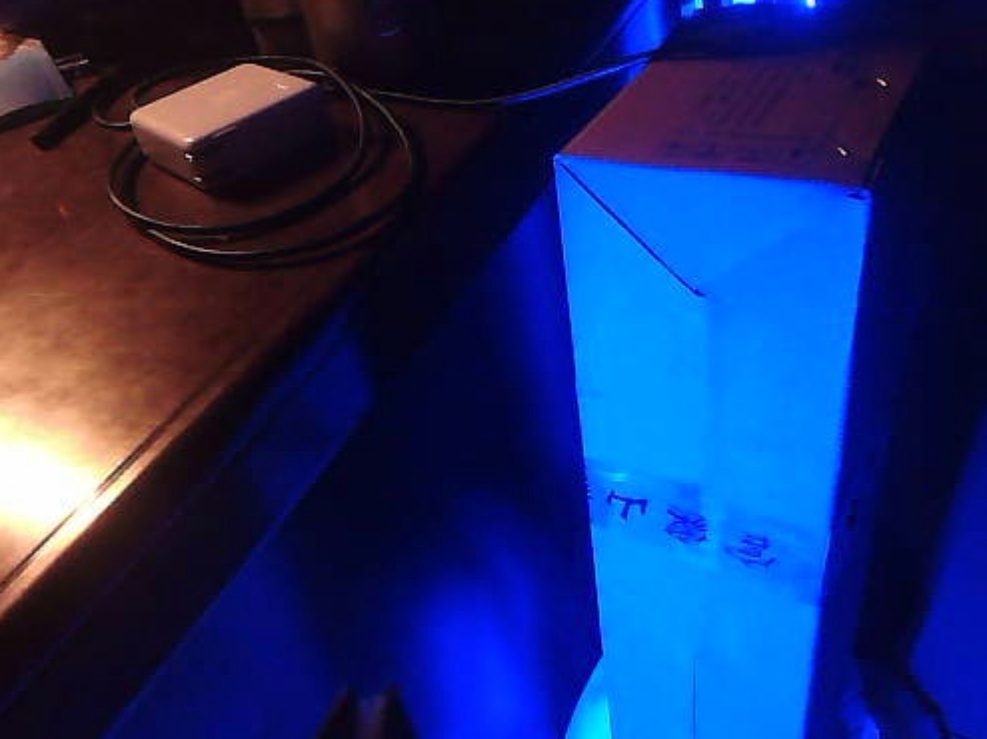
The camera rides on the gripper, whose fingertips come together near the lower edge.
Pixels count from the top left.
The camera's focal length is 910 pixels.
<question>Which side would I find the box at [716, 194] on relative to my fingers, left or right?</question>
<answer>right</answer>
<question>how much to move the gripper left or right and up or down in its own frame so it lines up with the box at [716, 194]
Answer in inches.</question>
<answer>right by 3.7; down by 1.4</answer>
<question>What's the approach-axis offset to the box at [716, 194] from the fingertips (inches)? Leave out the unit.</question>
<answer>9.4</answer>
